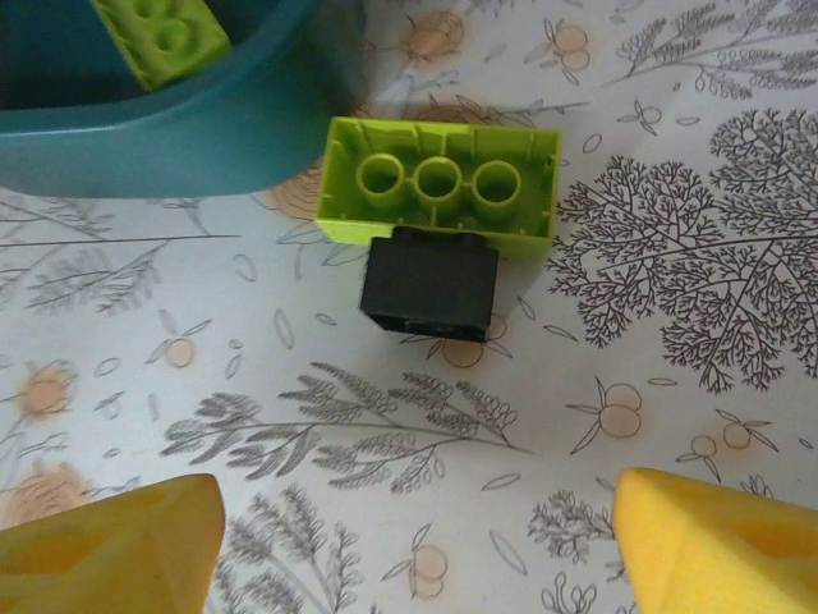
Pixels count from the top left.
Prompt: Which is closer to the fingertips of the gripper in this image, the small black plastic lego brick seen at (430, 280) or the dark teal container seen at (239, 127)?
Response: the small black plastic lego brick

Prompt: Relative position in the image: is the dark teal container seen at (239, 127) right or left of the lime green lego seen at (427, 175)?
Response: left

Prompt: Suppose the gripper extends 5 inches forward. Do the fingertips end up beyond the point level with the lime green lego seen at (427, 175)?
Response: yep

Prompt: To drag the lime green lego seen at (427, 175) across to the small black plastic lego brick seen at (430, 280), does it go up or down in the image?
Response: down

